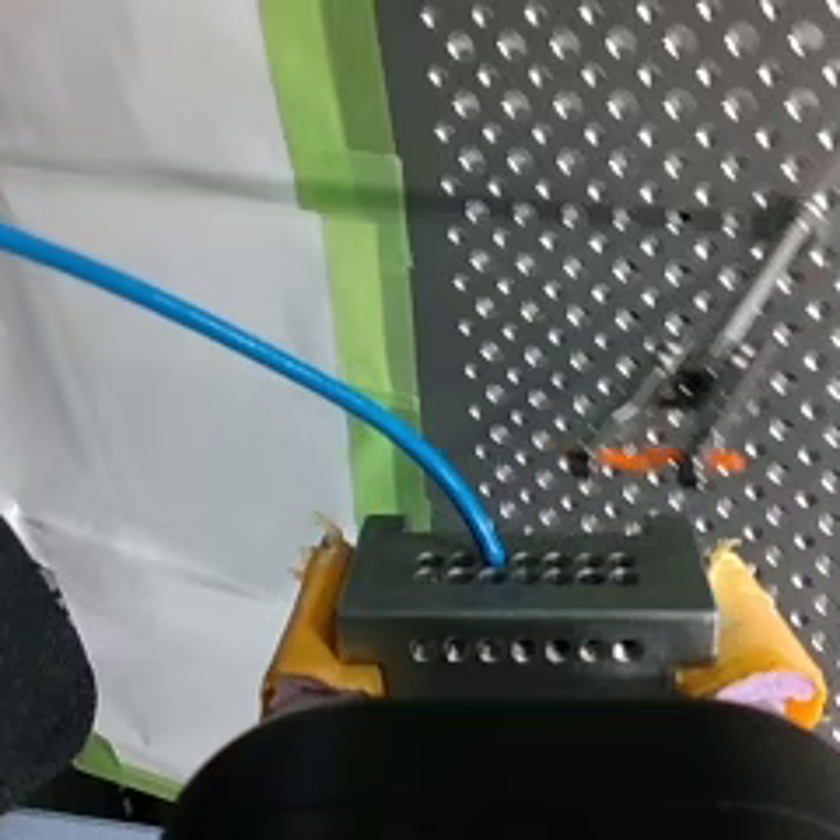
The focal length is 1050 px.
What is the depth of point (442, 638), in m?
0.11
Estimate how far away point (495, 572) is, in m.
0.12
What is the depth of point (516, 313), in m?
0.42
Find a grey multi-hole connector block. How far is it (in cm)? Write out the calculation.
Location: (579, 621)
Endpoints: (337, 609), (715, 609)
Span in the image = 715 - 337 = 378 px
Physical span ~ 4.1 cm
Distance from the camera = focal length * physical span / span in the image = 1050 * 4.1 / 378 = 11.4 cm
